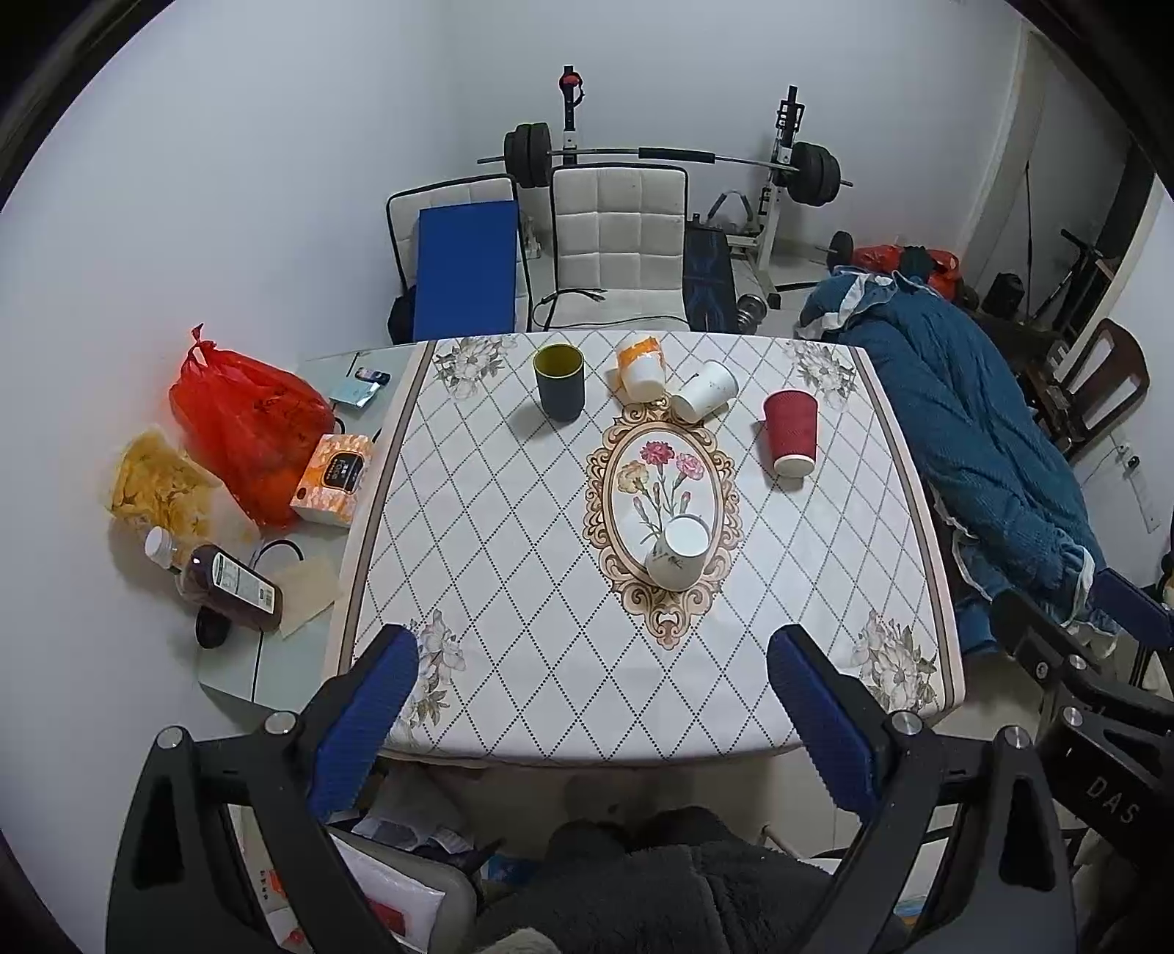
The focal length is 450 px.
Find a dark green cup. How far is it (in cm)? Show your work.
Location: (556, 362)
Opposite edges: (555, 343), (568, 422)
Size in pixels = √((568 − 555)² + (422 − 343)²) = 80 px
True size ≈ 12.0 cm
Distance = focal length × true size ÷ size in pixels = 450 × 12.0 ÷ 80 = 67.5 cm
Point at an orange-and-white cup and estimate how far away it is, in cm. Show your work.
Location: (637, 356)
Opposite edges: (619, 370), (665, 364)
Size in pixels = √((665 − 619)² + (370 − 364)²) = 46 px
True size ≈ 7.1 cm
Distance = focal length × true size ÷ size in pixels = 450 × 7.1 ÷ 46 = 69.5 cm
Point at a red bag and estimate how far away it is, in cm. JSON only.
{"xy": [250, 419], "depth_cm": 52.9}
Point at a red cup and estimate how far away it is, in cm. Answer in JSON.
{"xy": [792, 412], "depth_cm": 59.4}
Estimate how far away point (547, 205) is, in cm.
194.7
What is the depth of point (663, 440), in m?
0.663
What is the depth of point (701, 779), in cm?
98.7
